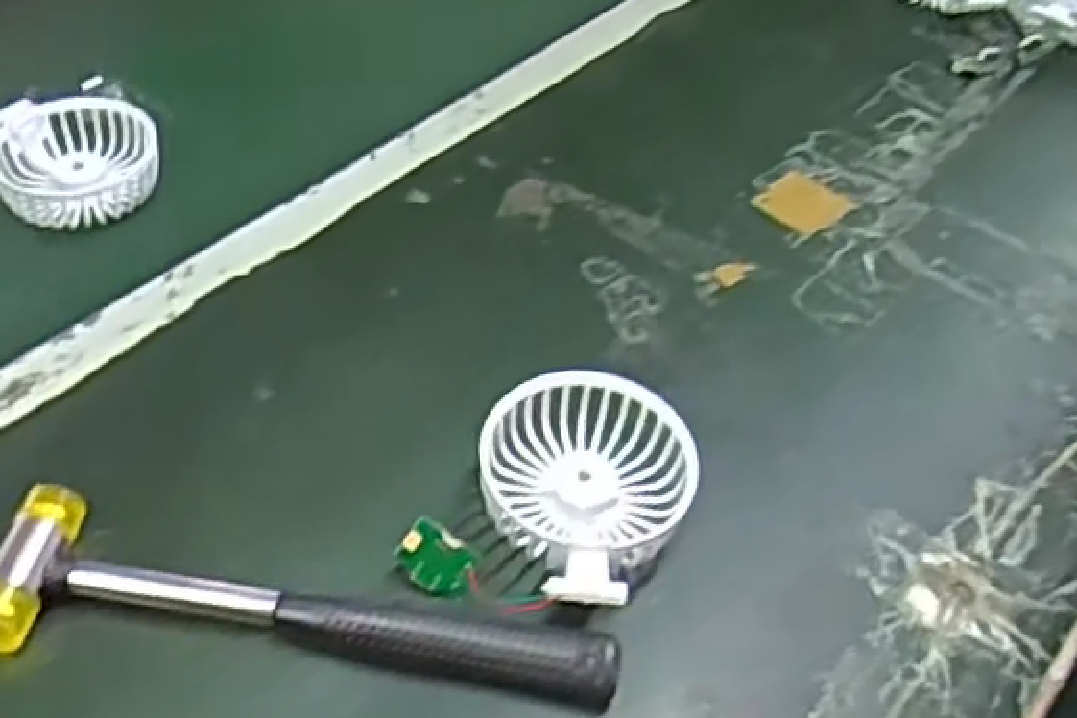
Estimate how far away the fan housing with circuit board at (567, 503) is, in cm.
49.2
